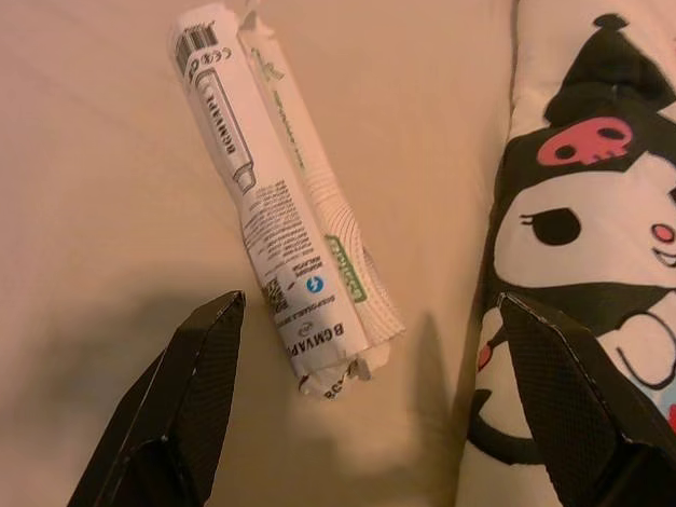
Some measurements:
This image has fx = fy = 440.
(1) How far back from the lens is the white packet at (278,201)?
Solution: approximately 0.137 metres
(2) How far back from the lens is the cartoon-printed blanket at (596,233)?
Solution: approximately 0.147 metres
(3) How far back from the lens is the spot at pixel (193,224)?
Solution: approximately 0.126 metres
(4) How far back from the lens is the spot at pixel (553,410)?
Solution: approximately 0.082 metres
